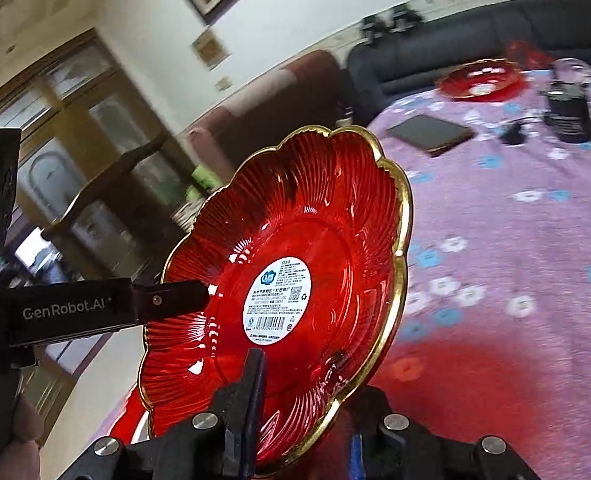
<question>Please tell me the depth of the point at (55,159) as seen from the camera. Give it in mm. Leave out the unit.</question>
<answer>2286</answer>
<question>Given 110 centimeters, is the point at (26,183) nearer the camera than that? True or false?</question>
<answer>false</answer>
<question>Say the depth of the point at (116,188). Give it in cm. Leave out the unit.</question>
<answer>72.1</answer>
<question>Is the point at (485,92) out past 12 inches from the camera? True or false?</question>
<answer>true</answer>
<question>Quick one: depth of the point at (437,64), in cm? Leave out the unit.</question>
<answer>118.3</answer>
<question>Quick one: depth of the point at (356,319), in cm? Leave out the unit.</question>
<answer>11.3</answer>
